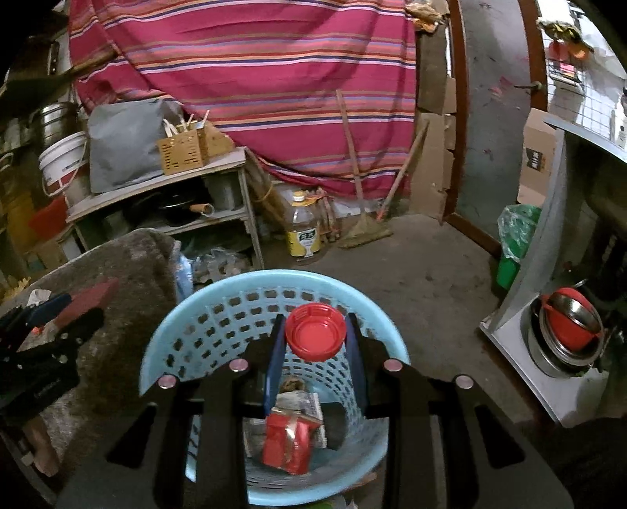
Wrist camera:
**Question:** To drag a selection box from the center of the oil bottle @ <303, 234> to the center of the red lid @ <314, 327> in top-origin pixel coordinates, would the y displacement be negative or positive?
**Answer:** positive

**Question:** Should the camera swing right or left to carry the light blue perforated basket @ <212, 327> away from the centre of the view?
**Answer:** right

